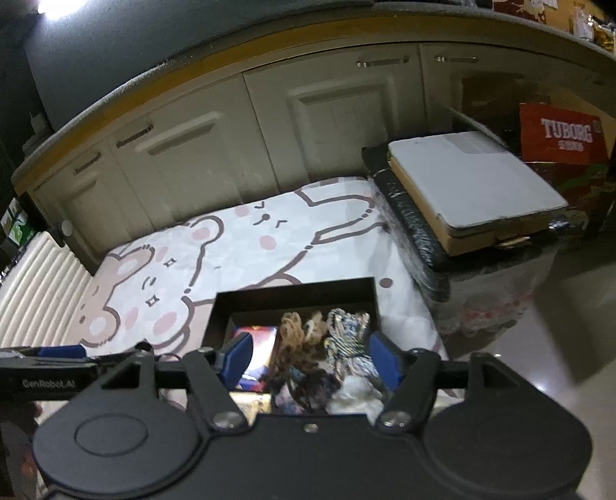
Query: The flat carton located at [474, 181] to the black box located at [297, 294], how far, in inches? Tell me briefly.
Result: About 10.7 in apart.
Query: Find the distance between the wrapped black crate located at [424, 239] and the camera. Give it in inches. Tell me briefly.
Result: That's 13.3 in.
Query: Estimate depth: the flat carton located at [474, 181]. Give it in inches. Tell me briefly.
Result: The camera is 12.5 in from the flat carton located at [474, 181].
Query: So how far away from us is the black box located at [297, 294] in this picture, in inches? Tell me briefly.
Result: Somewhere near 13.7 in.
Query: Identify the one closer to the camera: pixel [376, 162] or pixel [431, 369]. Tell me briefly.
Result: pixel [431, 369]
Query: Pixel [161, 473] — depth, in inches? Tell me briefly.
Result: Estimated at 1.4 in.
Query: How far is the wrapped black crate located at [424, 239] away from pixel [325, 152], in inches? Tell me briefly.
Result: Best guess: 13.2 in.
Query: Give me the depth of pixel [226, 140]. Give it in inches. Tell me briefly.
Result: Depth: 21.1 in.
